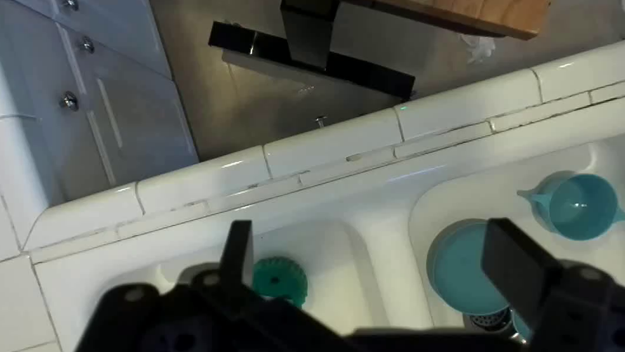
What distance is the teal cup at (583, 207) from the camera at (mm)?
685 mm
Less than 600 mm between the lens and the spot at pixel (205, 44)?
Nope
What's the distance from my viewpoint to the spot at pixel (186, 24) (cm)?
135.6 cm
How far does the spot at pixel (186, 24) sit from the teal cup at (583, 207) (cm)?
118.0 cm
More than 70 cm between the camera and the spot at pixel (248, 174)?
Nope
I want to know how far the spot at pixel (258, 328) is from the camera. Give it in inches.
3.4 in
